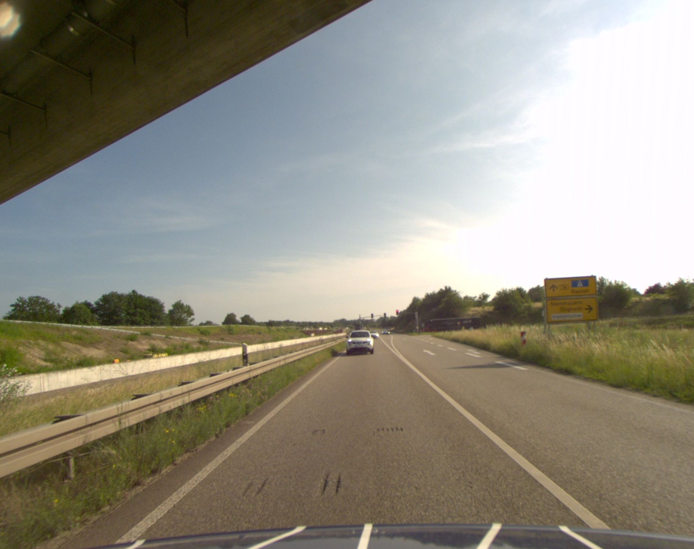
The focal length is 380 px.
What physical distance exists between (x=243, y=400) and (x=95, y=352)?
67.0 m

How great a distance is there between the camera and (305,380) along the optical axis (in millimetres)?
12558

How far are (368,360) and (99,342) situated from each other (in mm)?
64802

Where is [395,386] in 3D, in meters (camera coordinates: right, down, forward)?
(1.40, 3.12, 10.29)

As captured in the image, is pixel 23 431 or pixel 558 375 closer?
pixel 23 431

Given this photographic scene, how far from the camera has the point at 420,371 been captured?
13530 millimetres

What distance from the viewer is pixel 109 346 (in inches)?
2648

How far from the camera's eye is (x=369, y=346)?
924 inches

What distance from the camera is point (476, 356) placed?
18.9 meters

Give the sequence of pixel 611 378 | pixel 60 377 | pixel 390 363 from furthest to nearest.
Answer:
pixel 60 377
pixel 390 363
pixel 611 378

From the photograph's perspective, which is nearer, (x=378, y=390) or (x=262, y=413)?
(x=262, y=413)

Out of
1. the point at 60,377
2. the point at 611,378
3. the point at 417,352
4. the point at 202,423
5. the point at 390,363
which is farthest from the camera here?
the point at 60,377

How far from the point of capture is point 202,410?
7113 millimetres

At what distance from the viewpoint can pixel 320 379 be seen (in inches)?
499

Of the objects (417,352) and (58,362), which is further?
(58,362)

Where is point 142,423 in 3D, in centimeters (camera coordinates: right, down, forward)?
(-262, 192, 482)

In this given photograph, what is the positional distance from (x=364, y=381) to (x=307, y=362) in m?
4.53

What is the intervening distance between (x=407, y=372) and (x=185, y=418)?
886 centimetres

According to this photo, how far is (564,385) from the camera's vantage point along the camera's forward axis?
941 centimetres

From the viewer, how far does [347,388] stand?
10463 mm

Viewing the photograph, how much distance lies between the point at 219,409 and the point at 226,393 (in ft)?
6.33

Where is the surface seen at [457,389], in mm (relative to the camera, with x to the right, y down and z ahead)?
(2920, 2970, 9472)

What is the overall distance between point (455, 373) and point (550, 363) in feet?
13.6
